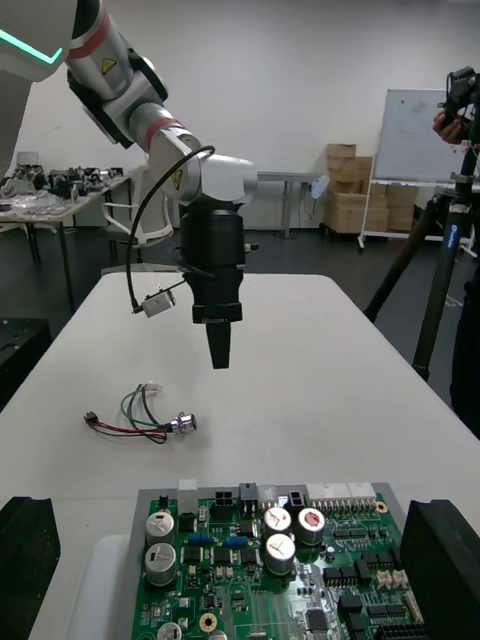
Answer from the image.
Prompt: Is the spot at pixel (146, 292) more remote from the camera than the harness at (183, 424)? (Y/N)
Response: Y

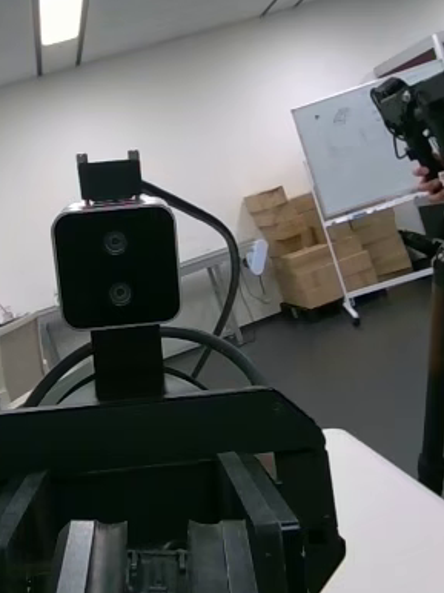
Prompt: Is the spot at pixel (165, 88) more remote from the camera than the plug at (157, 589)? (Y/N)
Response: Y

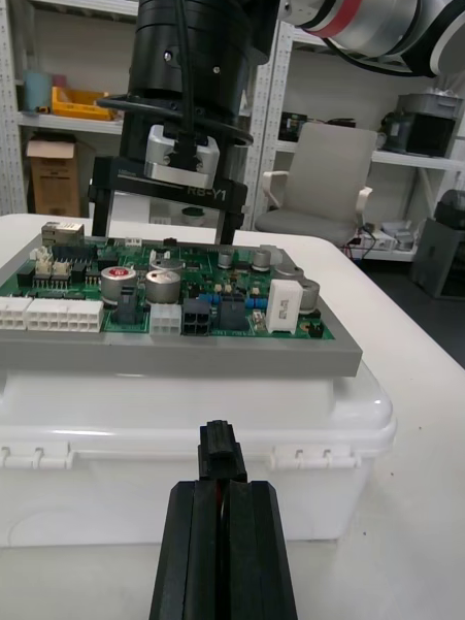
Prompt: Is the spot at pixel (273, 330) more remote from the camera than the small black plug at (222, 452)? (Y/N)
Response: Y

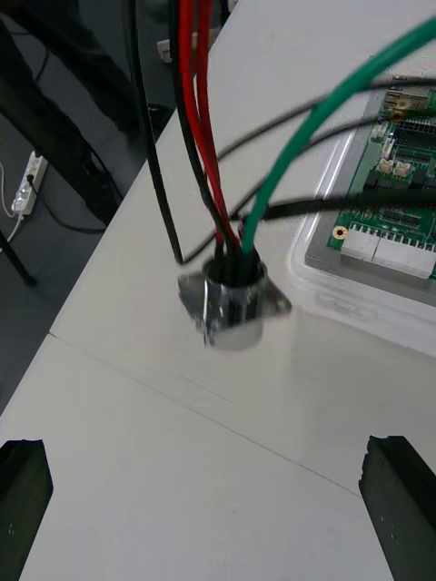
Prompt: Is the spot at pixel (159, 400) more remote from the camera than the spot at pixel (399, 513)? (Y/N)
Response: Y

